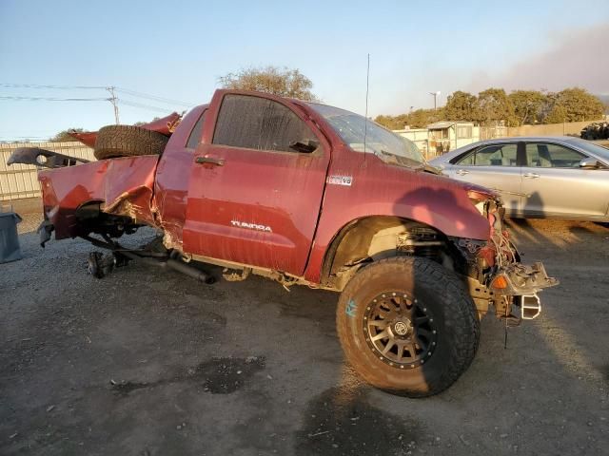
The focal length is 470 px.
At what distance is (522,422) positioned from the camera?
9.64 ft

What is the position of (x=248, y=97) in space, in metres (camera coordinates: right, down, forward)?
(-0.50, -1.18, 4.25)

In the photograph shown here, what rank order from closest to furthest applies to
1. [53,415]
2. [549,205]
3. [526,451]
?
[526,451] → [53,415] → [549,205]

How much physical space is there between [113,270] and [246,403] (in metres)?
4.10

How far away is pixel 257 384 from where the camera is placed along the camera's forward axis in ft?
11.5

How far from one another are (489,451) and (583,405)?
0.87m

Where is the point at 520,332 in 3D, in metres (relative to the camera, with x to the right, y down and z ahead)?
(1.94, 0.94, 4.24)

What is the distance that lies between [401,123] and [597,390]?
6244 centimetres

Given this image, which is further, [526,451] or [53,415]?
[53,415]

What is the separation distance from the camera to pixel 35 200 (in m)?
18.2

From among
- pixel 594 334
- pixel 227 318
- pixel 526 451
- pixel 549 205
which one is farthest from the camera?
pixel 549 205

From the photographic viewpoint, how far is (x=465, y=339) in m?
3.05

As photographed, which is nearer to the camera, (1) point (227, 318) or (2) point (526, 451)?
(2) point (526, 451)

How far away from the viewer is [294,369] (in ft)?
12.2

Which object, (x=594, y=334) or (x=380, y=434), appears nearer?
(x=380, y=434)

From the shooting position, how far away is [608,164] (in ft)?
23.1

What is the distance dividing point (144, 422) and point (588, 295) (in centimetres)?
452

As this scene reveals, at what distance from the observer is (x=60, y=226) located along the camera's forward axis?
5.80 meters

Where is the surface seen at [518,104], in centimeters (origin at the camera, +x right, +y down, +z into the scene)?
(2708, -1574, 5969)

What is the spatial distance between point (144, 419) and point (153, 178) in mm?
2574

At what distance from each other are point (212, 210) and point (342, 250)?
46.7 inches

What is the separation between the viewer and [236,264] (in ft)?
13.9

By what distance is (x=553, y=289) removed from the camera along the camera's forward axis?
17.2ft
